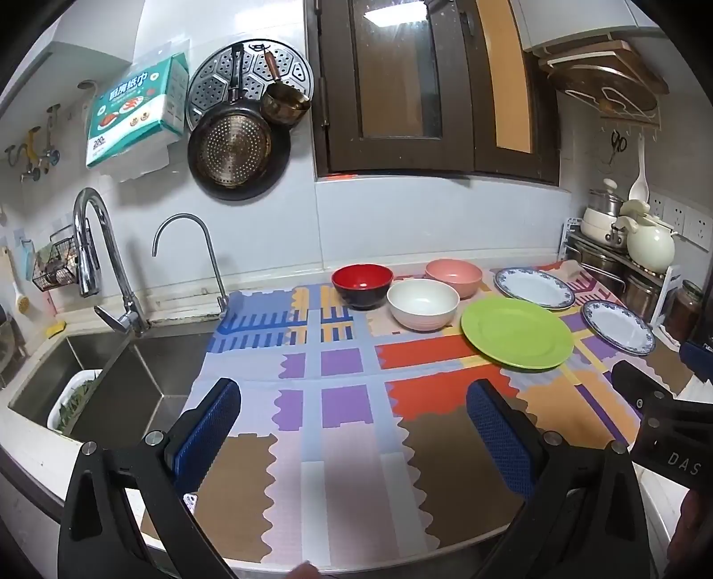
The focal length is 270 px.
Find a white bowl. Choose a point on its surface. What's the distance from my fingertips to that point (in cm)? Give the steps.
Where the fingertips would meet: at (352, 374), depth ≈ 13.1 cm
White bowl: at (422, 304), depth ≈ 51.6 cm
Forward = object depth − fingertip depth = 51.6 − 13.1 = 38.5 cm
Right of the fingertips ≈ 13.2 cm
Down from the fingertips ≈ -3.2 cm
Straight-line distance = √(forward² + right² + down²) = √(38.5² + 13.2² + (-3.2)²) = 40.8 cm
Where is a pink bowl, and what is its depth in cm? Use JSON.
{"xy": [451, 268], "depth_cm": 60.4}
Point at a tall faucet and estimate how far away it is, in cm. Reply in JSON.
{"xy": [132, 318], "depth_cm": 49.5}
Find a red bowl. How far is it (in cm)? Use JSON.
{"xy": [357, 294], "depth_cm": 49.1}
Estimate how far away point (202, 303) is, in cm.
60.7
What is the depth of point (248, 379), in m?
0.38
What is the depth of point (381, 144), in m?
0.53
